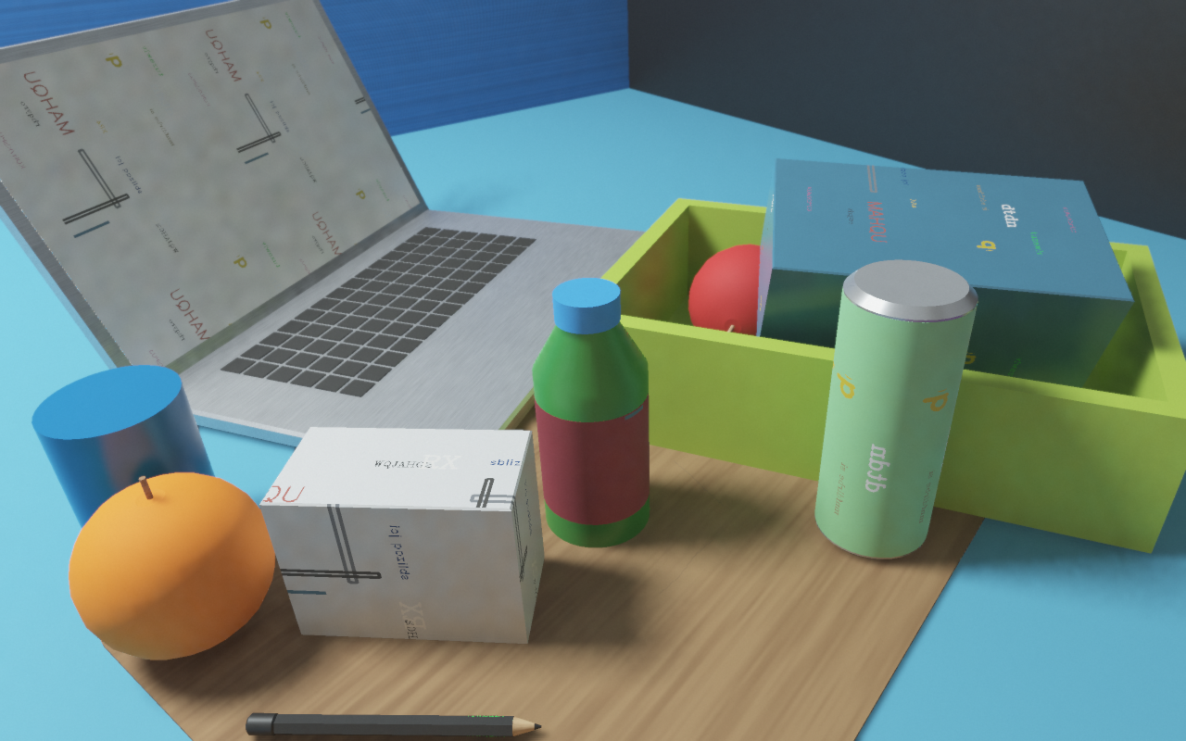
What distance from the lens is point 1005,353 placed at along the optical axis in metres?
0.422

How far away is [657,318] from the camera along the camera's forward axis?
578 mm

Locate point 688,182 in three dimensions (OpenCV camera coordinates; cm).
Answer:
(10.1, -19.8, 87.8)

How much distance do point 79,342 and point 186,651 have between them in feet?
1.265

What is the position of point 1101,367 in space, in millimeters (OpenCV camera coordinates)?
(314, -2, 512)

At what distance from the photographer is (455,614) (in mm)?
353

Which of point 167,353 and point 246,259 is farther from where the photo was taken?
point 246,259

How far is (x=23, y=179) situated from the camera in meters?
0.490

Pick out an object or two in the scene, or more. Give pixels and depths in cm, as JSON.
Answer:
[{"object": "laptop", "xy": [269, 229], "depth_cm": 63.5}, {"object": "bottle", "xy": [592, 419], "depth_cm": 36.9}]

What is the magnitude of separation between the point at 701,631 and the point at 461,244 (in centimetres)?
44.9

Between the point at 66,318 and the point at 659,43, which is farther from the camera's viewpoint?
the point at 659,43

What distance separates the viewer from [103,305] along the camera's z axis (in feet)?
1.689

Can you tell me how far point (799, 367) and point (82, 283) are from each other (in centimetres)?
42.8

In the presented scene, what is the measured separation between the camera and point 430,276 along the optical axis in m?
0.666

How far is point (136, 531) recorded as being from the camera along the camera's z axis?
32.7 centimetres

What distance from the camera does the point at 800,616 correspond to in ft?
1.201

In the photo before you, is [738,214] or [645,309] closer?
[645,309]

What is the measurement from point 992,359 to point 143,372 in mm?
427
